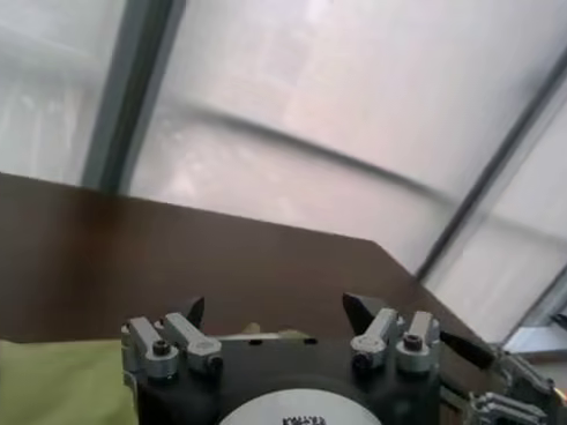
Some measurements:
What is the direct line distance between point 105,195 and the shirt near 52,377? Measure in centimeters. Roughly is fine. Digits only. 35
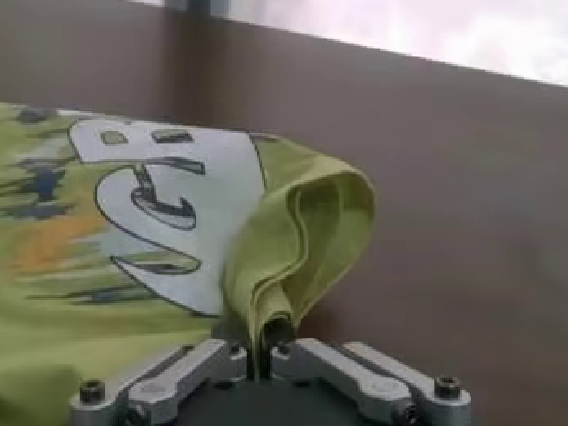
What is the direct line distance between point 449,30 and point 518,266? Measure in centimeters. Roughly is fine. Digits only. 53
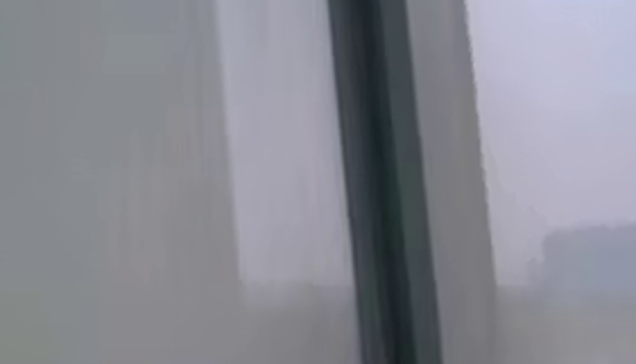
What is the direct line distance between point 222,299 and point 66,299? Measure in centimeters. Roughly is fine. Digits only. 27
